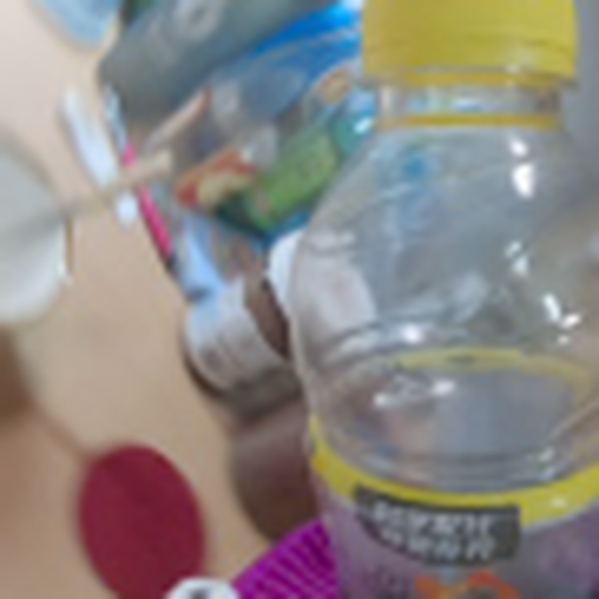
Please compute the straight-line distance between point [161, 338] and point [220, 279].
A. 0.03 metres B. 0.05 metres C. 0.12 metres D. 0.07 metres
Answer: D
What depth does the camera see point [220, 279] at?
A. 0.43 metres B. 0.89 metres
Answer: A
What distance separates the bottle near [464, 358] from the camera?
A. 0.07 metres B. 0.05 metres
Answer: A
What's the extra depth of point [161, 338] beyond point [128, 575]?
A. 0.05 metres B. 0.11 metres
Answer: B
What distance is point [273, 194] from the camera at?
A. 0.46 metres B. 0.29 metres
Answer: A
Find the distance between point [477, 3] and the bottle near [464, 358].
A. 0.05 metres B. 0.14 metres C. 0.08 metres
Answer: A
In terms of distance to the camera, which is greater: point [477, 3] or point [134, 227]?
A. point [134, 227] B. point [477, 3]
Answer: A
Work out how far point [227, 29] is from the camera's viewpoint.
A. 0.24 metres B. 0.58 metres C. 0.37 metres
Answer: C
